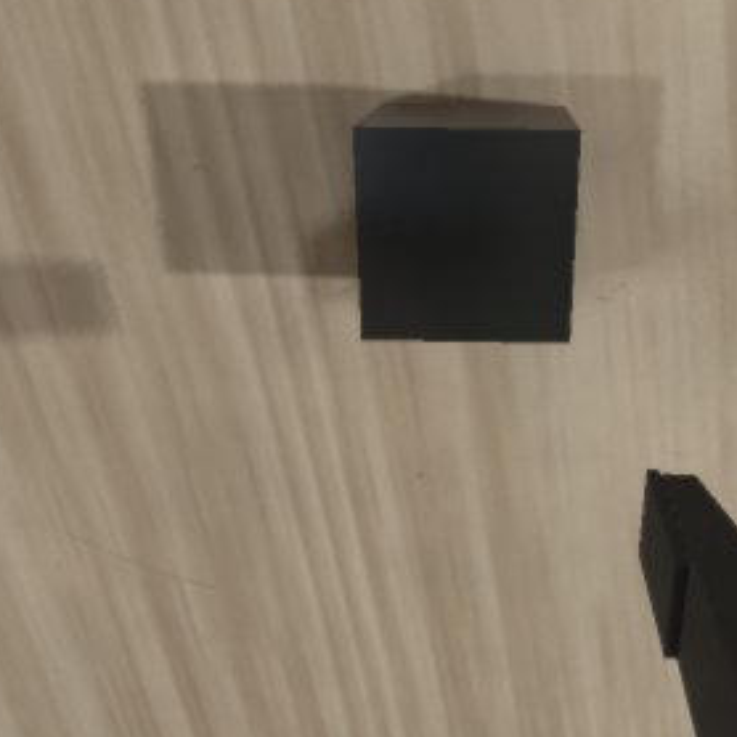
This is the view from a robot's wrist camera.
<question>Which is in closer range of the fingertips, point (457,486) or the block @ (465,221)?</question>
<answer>block @ (465,221)</answer>
